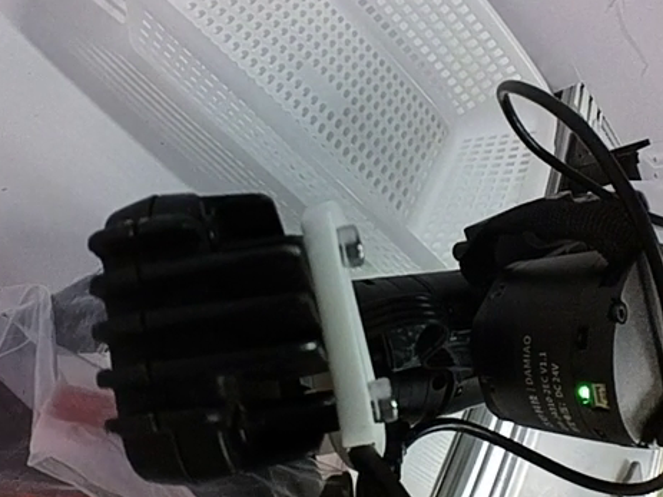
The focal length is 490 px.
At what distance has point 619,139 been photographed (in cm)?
69.9

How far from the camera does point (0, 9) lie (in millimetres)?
249

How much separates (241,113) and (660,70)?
612 millimetres

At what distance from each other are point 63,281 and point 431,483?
1.123ft

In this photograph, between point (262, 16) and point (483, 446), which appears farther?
point (483, 446)

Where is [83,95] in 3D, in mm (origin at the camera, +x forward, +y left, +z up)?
(281, 163, 99)

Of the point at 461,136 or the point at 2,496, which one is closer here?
the point at 2,496

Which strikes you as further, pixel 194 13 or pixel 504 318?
pixel 194 13

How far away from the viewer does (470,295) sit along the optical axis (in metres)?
0.174

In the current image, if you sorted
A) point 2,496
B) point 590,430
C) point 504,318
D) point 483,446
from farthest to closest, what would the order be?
point 483,446 → point 2,496 → point 504,318 → point 590,430

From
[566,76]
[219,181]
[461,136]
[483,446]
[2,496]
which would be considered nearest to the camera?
[2,496]

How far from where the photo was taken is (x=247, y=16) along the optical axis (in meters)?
0.361

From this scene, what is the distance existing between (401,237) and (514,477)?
13.15 inches

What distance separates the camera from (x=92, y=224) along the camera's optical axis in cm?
27.5

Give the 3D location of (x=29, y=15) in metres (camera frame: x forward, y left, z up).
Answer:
(0.261, 0.206, 0.156)

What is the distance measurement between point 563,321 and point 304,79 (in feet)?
1.043

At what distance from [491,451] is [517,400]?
351 millimetres

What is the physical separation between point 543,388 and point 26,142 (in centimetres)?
29.9

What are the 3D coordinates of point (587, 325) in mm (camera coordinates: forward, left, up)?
(115, -67, -20)

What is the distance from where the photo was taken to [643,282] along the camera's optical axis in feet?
0.376

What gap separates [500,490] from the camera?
1.423 ft

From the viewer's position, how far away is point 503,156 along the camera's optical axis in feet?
1.388

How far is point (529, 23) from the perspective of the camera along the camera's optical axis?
62.4 cm
